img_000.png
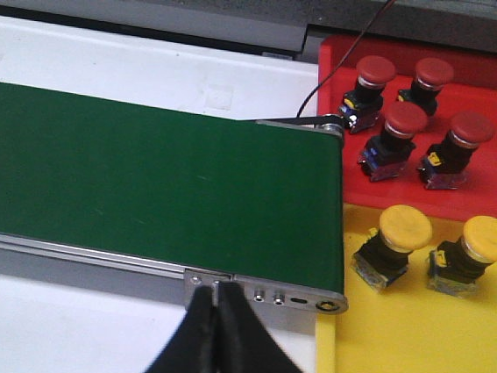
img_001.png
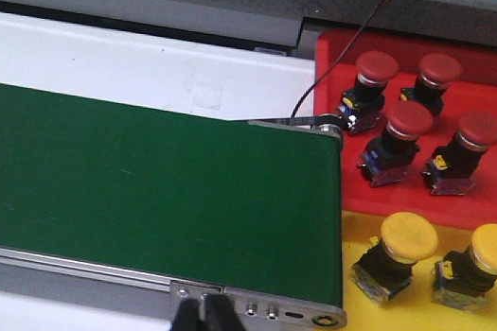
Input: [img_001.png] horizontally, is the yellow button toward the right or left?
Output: Right
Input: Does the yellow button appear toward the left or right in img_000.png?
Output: Right
